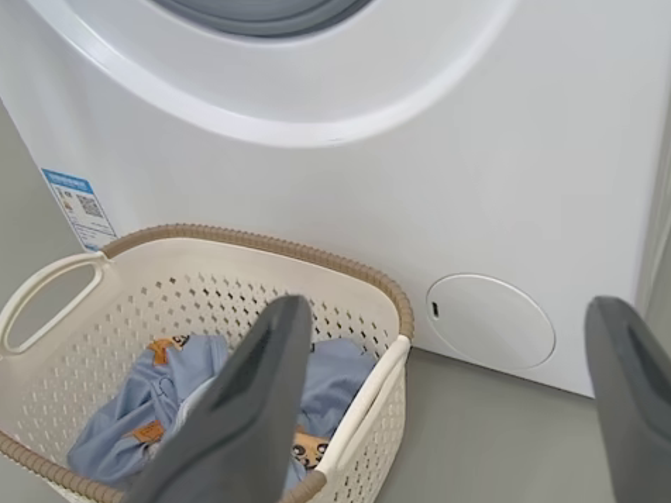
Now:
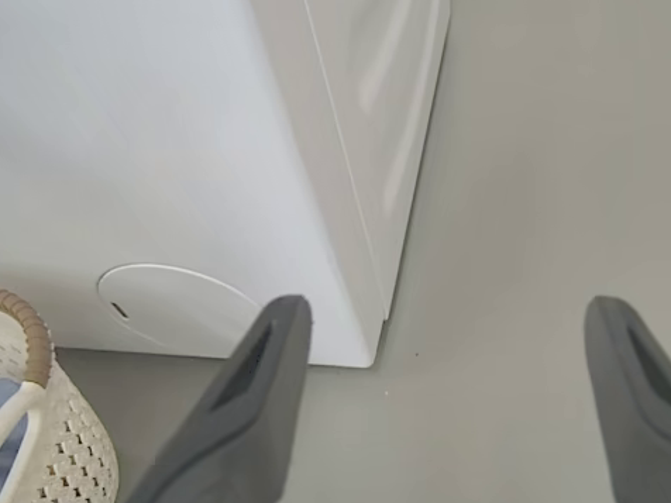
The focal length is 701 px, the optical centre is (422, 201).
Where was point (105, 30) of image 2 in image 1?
[562, 100]
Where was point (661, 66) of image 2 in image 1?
out of view
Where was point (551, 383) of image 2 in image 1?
out of view
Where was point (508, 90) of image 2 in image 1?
out of view
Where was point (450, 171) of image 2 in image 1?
out of view
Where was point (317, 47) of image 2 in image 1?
out of view
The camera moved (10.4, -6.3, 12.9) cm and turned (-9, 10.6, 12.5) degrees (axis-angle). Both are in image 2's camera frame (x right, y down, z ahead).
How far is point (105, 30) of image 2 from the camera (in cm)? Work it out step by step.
In image 1: (562, 100)
Lens distortion: small
With the camera's turn undone = (562, 100) rotated by (9, -10.6, -12.5) degrees = (396, -27)
Parallax in x = 396 - 105 = 291 px
Pixels from centre = 396 - 422 = -26 px
Depth = (focal length × move right - pixels from centre × move ahead) / parallax = (701 × 10.4 - (-26) × 12.9) / 291 = (7290.4 - (-335.4)) / 291 = 7625.8 / 291 = 26.2 cm
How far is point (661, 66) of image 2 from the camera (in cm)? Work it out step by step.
In image 1: out of view, so can't triangulate
Depth ≈ 63.9 cm
